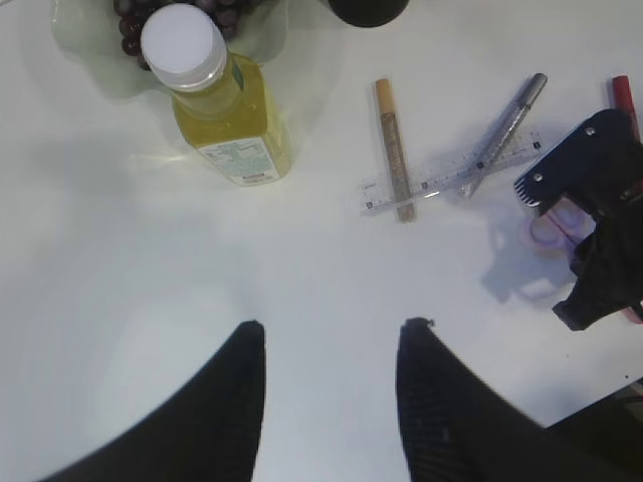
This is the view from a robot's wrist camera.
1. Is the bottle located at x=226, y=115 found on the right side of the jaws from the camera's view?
no
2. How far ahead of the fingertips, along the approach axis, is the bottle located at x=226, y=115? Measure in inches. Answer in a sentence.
Along the gripper's pointing direction, the bottle located at x=226, y=115 lies ahead of the fingertips by 8.0 inches.
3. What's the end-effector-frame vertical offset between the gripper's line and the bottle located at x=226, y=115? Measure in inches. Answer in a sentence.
From the hand camera's perspective, the bottle located at x=226, y=115 is offset from the gripper centerline by 1.1 inches up.
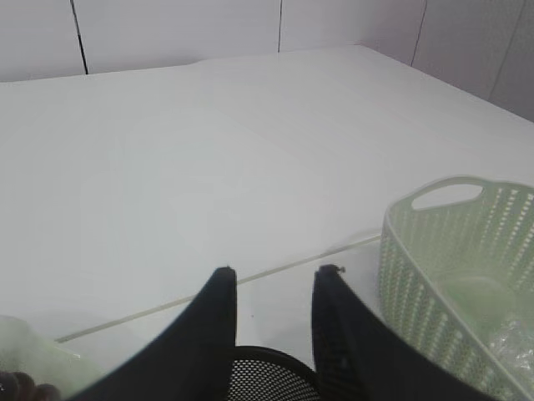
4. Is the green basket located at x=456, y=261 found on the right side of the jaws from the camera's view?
yes
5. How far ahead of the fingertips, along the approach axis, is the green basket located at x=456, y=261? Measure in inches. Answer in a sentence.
Along the gripper's pointing direction, the green basket located at x=456, y=261 lies ahead of the fingertips by 8.4 inches.
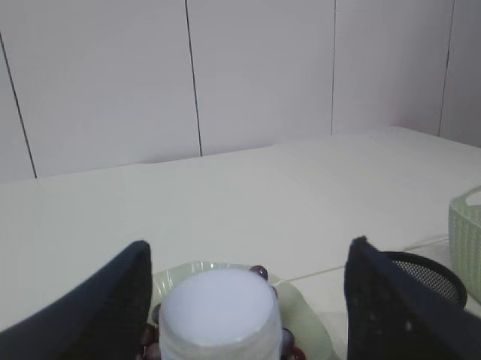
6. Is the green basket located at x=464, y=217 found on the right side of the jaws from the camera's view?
yes
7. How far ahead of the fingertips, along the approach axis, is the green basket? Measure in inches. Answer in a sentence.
Along the gripper's pointing direction, the green basket lies ahead of the fingertips by 9.6 inches.
